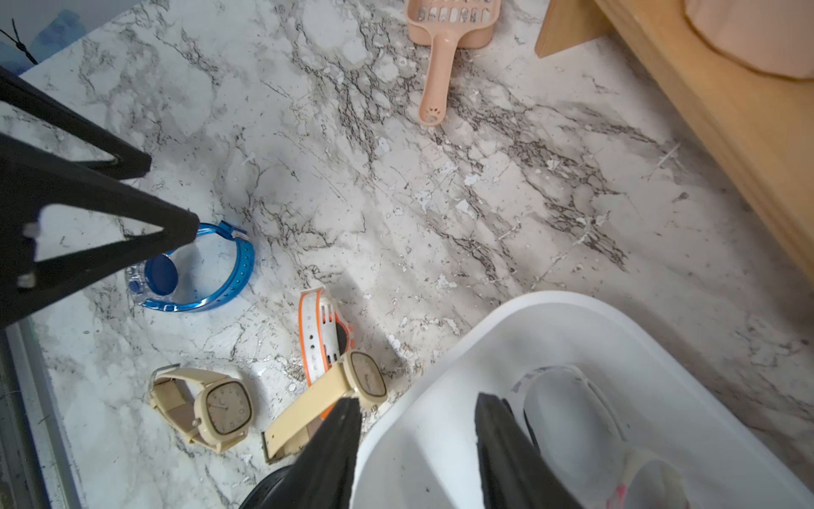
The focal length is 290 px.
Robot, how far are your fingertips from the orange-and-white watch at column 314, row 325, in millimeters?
The fingertips are 95 millimeters from the orange-and-white watch at column 314, row 325.
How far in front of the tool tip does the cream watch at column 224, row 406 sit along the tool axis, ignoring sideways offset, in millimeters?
57 millimeters forward.
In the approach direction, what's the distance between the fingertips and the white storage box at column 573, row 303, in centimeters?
Roughly 5.0 centimeters ahead of the tips.
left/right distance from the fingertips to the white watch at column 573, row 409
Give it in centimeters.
It comes to 9.9 centimeters right.
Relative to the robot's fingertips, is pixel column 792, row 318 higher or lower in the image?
Pixel column 792, row 318 is higher in the image.
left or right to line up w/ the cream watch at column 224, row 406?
Left, I think.
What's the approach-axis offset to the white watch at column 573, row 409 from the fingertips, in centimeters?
It's 5.4 centimeters.
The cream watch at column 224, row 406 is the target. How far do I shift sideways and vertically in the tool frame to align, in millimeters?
Aligning the claw with the cream watch at column 224, row 406 in the end effector's frame takes 117 millimeters left and 74 millimeters down.
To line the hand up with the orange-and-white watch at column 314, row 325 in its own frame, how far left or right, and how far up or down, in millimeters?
The in-plane displacement from the gripper axis to the orange-and-white watch at column 314, row 325 amounts to 57 millimeters left and 25 millimeters down.
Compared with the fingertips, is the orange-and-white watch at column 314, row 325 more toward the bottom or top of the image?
The orange-and-white watch at column 314, row 325 is closer to the top edge than the fingertips.
